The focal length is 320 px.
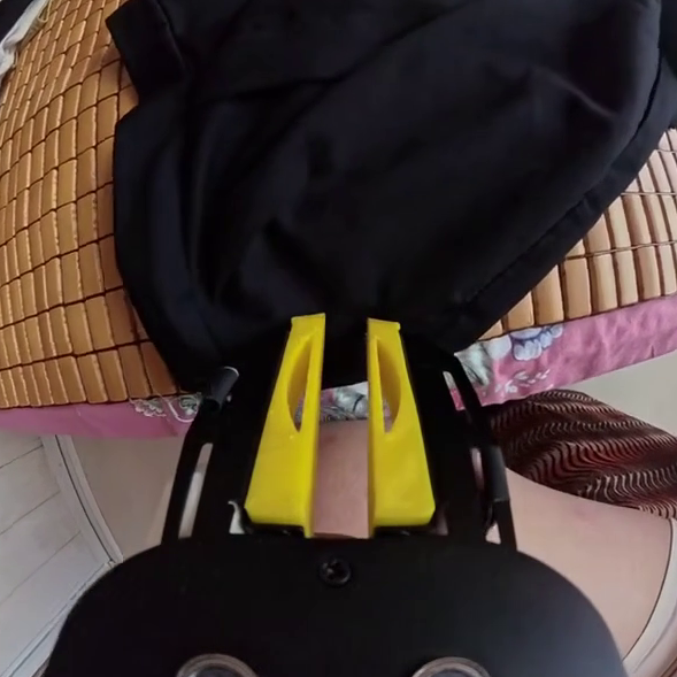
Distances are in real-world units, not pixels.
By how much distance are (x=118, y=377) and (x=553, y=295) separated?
346mm

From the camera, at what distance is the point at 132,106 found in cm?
20.1

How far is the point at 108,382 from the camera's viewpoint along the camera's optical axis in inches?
9.35

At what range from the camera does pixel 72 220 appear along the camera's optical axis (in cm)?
21.9

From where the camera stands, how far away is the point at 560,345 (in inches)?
8.45

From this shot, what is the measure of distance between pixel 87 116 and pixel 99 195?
9.2 centimetres

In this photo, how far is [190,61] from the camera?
167 mm

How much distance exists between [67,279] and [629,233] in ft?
1.572

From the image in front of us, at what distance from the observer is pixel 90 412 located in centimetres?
25.3

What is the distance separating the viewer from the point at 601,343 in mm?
213

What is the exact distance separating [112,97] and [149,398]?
273 millimetres

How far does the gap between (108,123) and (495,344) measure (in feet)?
1.218

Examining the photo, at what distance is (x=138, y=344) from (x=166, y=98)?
18.9 centimetres

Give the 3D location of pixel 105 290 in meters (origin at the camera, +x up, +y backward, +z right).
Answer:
(0.036, -0.225, -0.192)

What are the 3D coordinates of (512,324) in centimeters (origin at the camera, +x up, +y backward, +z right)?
(0.8, -20.6, 12.1)

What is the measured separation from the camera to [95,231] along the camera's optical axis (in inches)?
8.62

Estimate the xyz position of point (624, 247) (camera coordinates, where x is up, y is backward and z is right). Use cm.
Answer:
(6.9, -19.0, 22.9)

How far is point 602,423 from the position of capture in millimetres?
499
